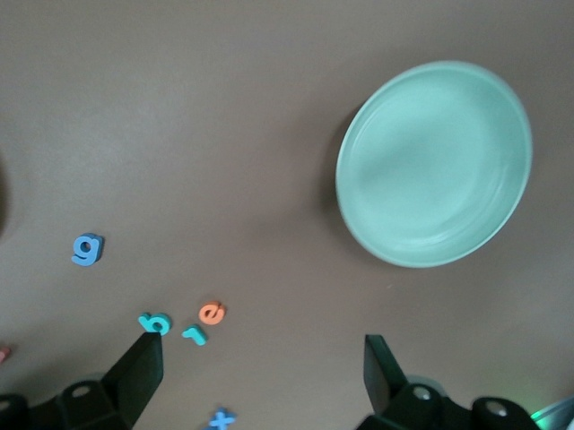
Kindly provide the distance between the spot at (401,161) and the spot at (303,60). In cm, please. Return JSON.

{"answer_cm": 13.8}

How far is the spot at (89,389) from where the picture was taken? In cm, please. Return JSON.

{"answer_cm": 10.8}

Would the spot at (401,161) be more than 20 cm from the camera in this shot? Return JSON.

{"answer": true}

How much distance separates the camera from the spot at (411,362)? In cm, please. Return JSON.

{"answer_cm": 43.2}

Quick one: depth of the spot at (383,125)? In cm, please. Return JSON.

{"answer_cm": 34.0}

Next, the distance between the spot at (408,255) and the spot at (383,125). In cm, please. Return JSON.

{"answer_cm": 13.9}

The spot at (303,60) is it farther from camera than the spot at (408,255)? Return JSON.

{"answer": false}

